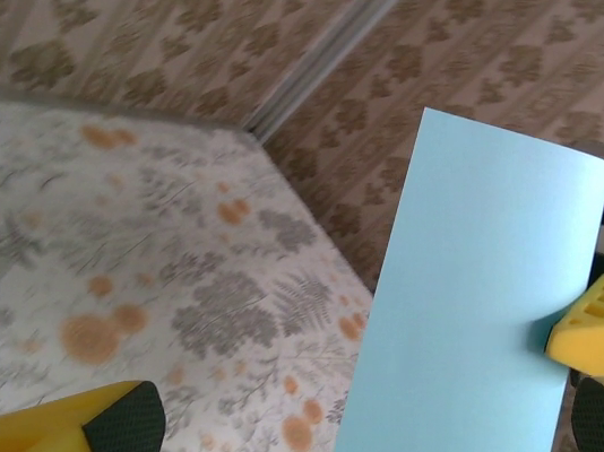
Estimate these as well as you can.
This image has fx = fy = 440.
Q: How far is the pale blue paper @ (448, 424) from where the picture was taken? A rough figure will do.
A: Estimated at 22 cm.
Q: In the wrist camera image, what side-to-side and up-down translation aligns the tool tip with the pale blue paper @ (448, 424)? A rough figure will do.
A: Shift 4 cm right and 11 cm down.
